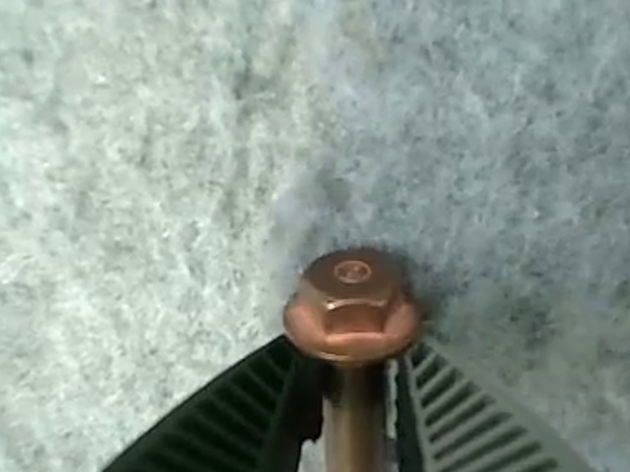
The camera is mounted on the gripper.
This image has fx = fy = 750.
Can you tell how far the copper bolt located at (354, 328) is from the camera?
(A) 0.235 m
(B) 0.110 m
(B)
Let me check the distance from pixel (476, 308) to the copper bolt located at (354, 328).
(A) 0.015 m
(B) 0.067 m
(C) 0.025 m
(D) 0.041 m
(C)
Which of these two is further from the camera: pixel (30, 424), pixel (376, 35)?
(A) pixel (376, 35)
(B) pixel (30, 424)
(B)
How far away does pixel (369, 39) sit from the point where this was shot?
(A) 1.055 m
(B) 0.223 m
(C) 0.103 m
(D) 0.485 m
(C)
